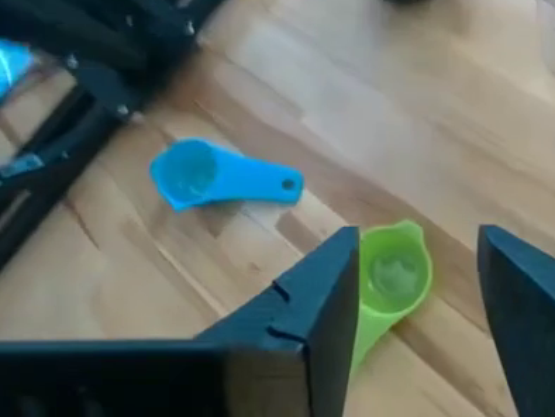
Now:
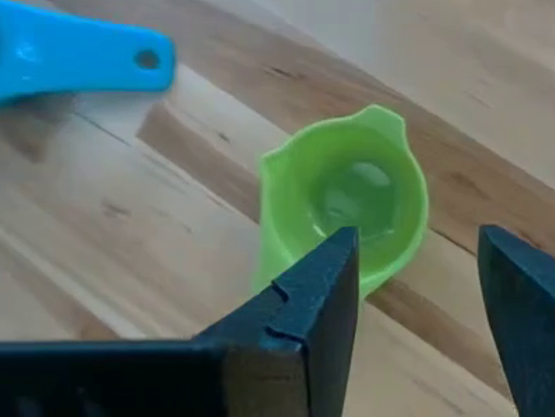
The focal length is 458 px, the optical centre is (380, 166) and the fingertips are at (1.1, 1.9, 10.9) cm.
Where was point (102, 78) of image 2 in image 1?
[263, 193]
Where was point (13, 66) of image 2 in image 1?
[220, 184]
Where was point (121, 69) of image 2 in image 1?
[274, 189]
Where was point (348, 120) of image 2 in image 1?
[392, 227]
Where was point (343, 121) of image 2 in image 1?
[389, 228]
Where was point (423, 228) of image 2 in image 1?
[428, 288]
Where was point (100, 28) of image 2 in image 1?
[267, 167]
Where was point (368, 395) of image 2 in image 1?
[384, 405]
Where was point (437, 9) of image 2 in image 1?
[448, 171]
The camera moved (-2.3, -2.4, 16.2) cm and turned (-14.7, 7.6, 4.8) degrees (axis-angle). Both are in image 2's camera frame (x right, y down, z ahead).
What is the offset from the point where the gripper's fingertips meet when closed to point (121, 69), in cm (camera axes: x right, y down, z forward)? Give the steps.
Same point in image 1: (274, 189)
Lens distortion: small
With the camera's turn undone = (274, 189) rotated by (14.7, -7.6, -4.8) degrees = (202, 81)
Disparity in x = 202 − 121 = 81 px
Pixels from centre = 202 − 380 = -178 px
Depth = (focal length × move right − pixels from centre × move ahead) / disparity = (458 × (-2.3) − (-178) × 16.2) / 81 = (-1053.4 − (-2883.6)) / 81 = 1830.2 / 81 = 22.6 cm
Right of the camera = (x − centre x) × depth / focal length = (121 − 380) × 22.6 / 458 = -12.8 cm
Down from the camera = (y − centre y) × depth / focal length = (69 − 166) × 22.6 / 458 = -4.8 cm
From the fingertips = (right, down, depth) − fingertips = (-12.8, -4.8, 22.6) − (1.1, 1.9, 10.9) = (-13.9, -6.7, 11.7) cm
Between the fingers? no
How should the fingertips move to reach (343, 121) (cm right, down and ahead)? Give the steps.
Same point in image 1: (389, 228)
Lens distortion: small, but there's too little parallax to triangulate reliably
Depth by eye ≈ 17.8 cm
Right of the camera = (x − centre x) × depth / focal length = (343 − 380) × 17.8 / 458 = -1.4 cm
Down from the camera = (y − centre y) × depth / focal length = (121 − 166) × 17.8 / 458 = -1.7 cm
From the fingertips = (right, down, depth) − fingertips = (-1.4, -1.7, 17.8) − (1.1, 1.9, 10.9) = (-2.5, -3.6, 6.9) cm
Between the fingers? no
